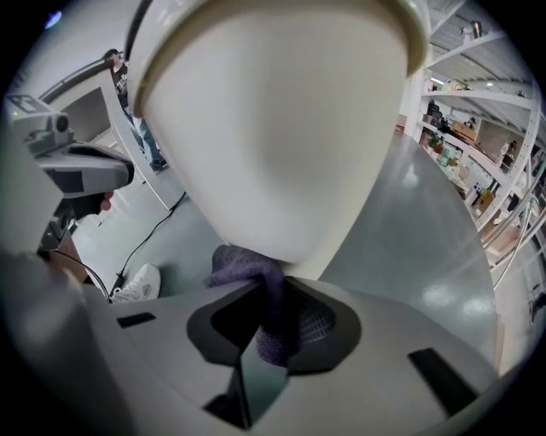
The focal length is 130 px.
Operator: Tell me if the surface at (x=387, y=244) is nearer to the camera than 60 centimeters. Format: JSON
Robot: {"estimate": true}
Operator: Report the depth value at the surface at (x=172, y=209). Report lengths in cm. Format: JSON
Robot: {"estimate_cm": 58.4}
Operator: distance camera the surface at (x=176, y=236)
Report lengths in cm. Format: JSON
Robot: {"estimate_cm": 45.2}
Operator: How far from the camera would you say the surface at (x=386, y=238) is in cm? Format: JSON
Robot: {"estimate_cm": 34.0}
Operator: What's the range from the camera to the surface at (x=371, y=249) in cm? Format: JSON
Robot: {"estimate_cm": 33.0}
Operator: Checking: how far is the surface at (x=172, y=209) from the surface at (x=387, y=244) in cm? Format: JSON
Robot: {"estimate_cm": 94.9}
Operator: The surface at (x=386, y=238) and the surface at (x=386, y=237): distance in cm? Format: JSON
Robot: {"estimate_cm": 0.9}
